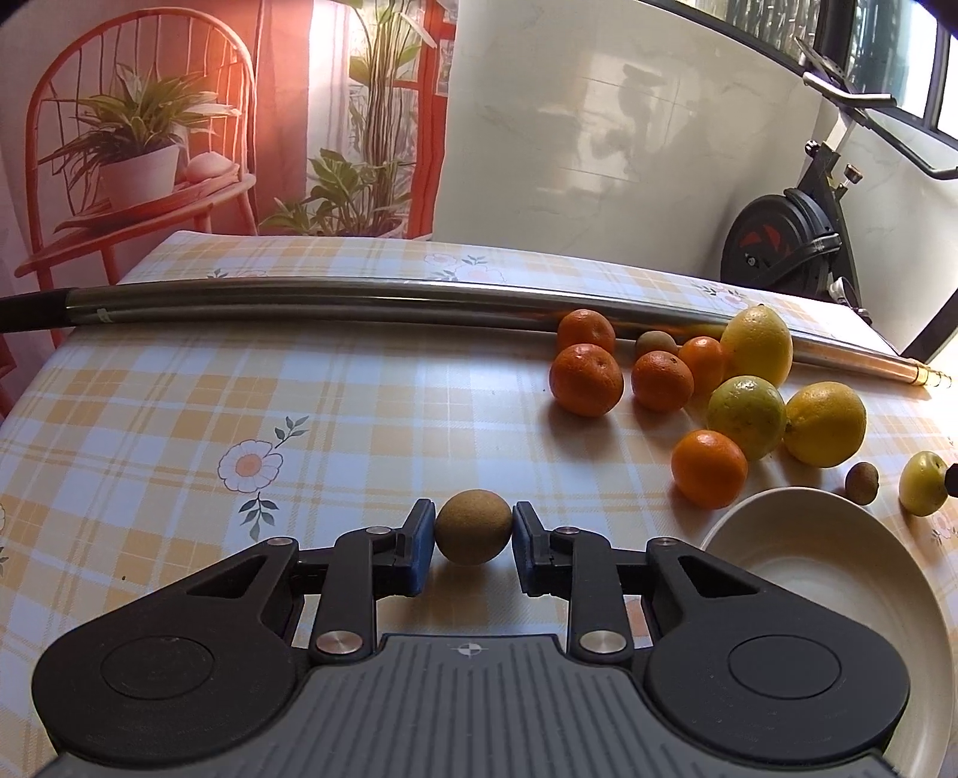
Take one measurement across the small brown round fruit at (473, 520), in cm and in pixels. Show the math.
Physical size ≈ 2.5 cm
Edge pixels: (473, 489), (473, 565)
Apparent size = 565 − 489 = 76 px
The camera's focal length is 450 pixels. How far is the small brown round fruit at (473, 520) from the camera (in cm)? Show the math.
Depth = focal length × physical size / apparent size = 450 × 2.5 / 76 = 14.8 cm
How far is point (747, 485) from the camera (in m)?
0.211
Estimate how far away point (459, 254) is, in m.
0.374
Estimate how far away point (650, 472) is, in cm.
21.0
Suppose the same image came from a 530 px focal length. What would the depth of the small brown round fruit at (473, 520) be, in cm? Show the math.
Depth = focal length × physical size / apparent size = 530 × 2.5 / 76 = 17.4 cm
